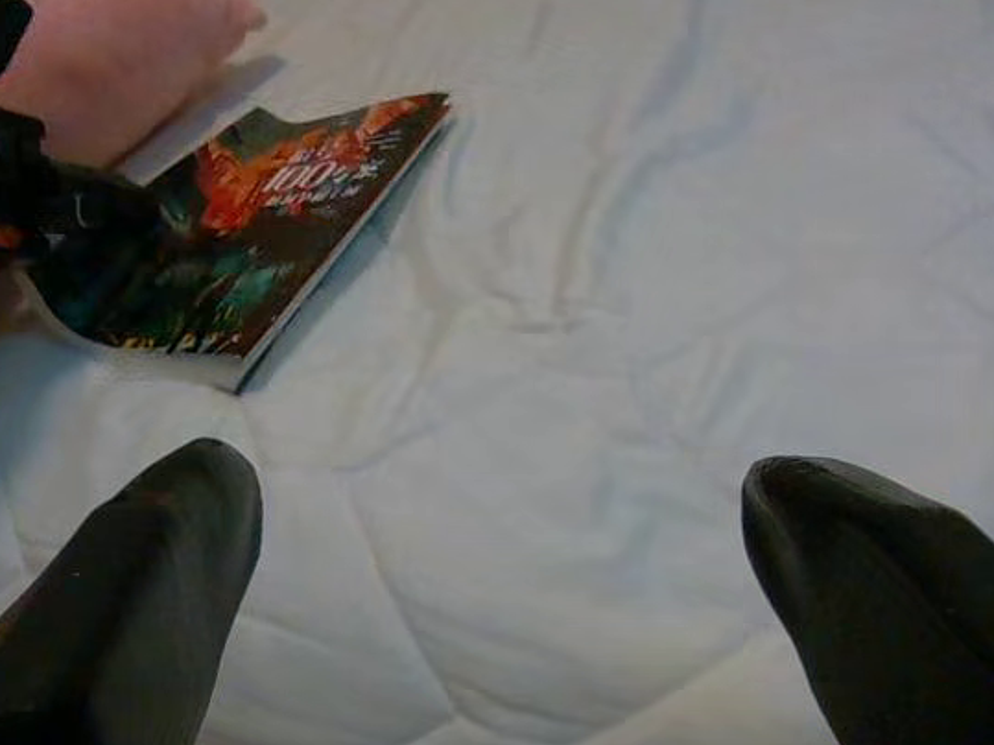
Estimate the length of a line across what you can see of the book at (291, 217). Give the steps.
Physical size: about 22.0 cm
Edges: (96, 351), (448, 111)
Size in pixels = sqrt((448 - 96)^2 + (351 - 111)^2) = 426 px
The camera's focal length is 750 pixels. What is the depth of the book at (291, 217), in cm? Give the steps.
Depth = focal length * physical size / size in pixels = 750 * 22.0 / 426 = 38.7 cm
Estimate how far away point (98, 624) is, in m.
0.061
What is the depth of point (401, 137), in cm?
40.0
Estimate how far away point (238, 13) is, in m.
0.502
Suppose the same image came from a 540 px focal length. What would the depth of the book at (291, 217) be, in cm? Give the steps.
Depth = focal length * physical size / size in pixels = 540 * 22.0 / 426 = 27.9 cm
